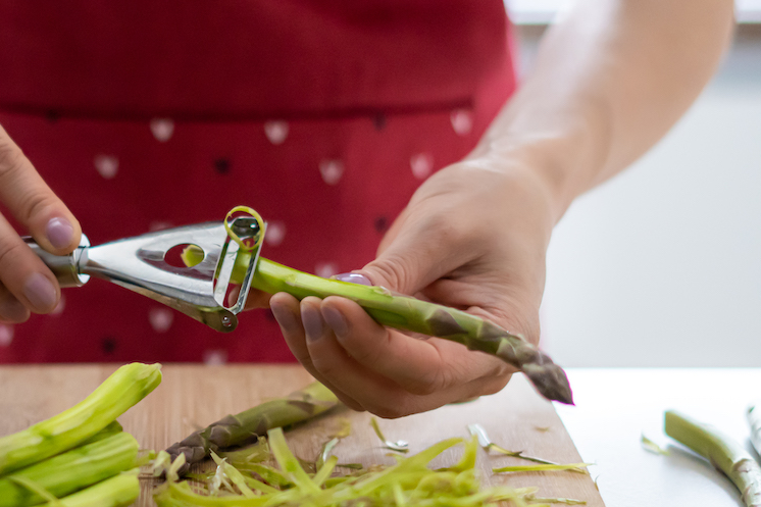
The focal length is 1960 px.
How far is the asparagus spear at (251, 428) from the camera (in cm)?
69.7
